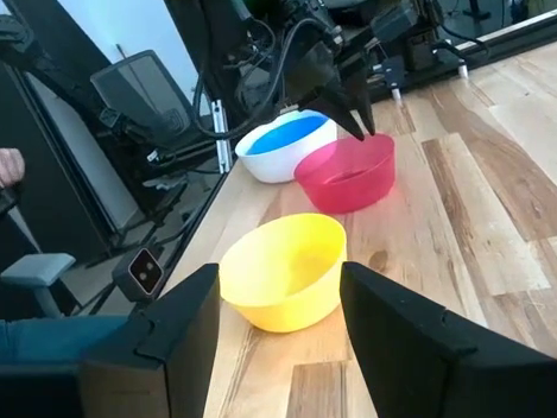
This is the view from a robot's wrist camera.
**Give me the range from the camera to the surface at (449,144).**
48.3 centimetres

**How far is the surface at (191,278) from me, looking through this camera?**
9.1 centimetres

**How far from the camera would you say the surface at (154,379) is?**
5.1 centimetres

**Estimate the distance between the camera and the surface at (518,166).**
39.5 centimetres

**Tell me the distance between the surface at (305,88) and the surface at (154,379).**
32.4 centimetres

**Could you tell me how far apart the surface at (215,375) and the surface at (449,144) really are?**
37.7 centimetres

